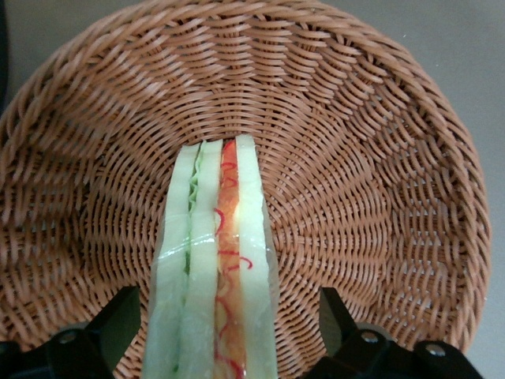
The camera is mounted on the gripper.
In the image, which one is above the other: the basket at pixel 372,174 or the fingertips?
The basket at pixel 372,174.

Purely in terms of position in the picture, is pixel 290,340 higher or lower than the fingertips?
Lower.

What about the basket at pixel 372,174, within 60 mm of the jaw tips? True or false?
False.

